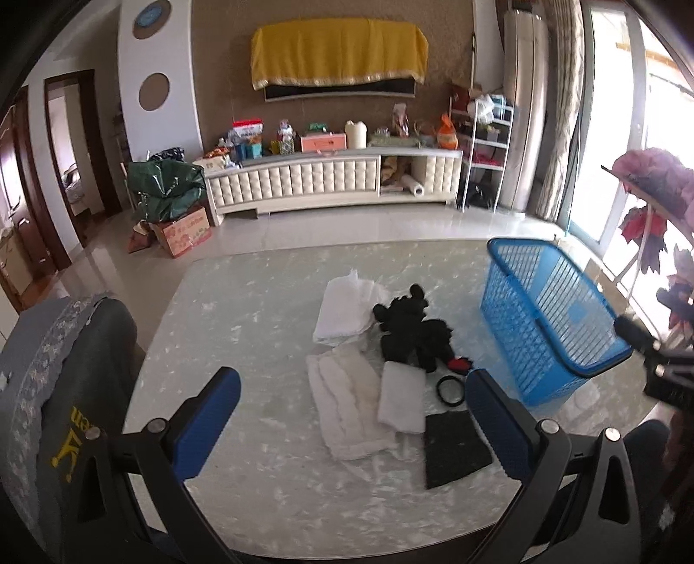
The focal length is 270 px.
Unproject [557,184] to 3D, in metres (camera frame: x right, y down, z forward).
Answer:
(1.563, -0.795, 1.441)

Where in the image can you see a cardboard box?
[182, 230]

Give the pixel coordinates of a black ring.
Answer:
[450, 385]

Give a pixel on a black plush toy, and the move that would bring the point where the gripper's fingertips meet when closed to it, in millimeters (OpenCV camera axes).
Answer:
(410, 332), offset (82, 23, 221)

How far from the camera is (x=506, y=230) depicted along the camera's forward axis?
1.545 meters

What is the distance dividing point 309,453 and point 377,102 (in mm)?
1893

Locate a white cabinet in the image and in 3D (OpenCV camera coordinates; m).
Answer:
(334, 182), at (-0.096, -0.660, 1.555)

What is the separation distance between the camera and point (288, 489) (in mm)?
238

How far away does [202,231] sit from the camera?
1.438 meters

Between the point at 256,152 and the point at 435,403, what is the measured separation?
1565 mm

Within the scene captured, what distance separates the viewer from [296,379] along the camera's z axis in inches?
13.89

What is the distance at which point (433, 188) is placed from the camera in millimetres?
1656

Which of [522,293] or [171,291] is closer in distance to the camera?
[522,293]

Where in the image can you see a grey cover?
(52,391)

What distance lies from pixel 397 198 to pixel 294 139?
76.4 centimetres

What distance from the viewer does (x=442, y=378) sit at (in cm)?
33.8

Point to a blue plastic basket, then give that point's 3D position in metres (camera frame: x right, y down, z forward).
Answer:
(547,330), at (0.221, 0.045, 0.237)

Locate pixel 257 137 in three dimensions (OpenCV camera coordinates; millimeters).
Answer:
(-560, -923, 1359)

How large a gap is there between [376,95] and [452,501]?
1963 mm

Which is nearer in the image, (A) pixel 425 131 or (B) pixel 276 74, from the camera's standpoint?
(B) pixel 276 74

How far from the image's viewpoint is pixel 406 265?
542 mm

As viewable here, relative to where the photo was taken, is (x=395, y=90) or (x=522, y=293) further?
(x=395, y=90)

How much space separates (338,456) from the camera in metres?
0.270
